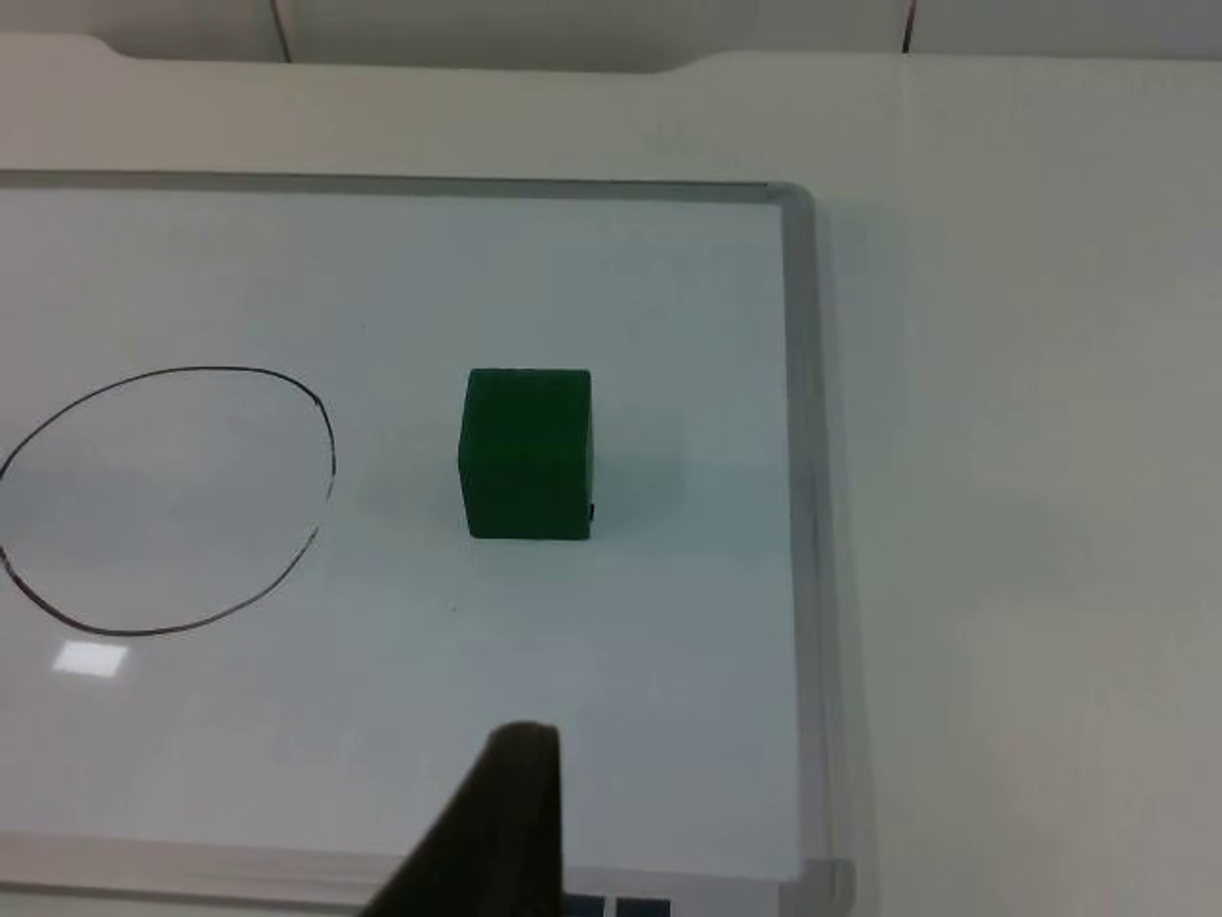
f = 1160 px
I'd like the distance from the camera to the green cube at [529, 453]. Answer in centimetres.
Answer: ~42.9 centimetres
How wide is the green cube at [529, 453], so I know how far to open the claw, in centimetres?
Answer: ~5.0 centimetres
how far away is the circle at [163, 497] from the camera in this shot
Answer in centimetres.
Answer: ~49.2 centimetres
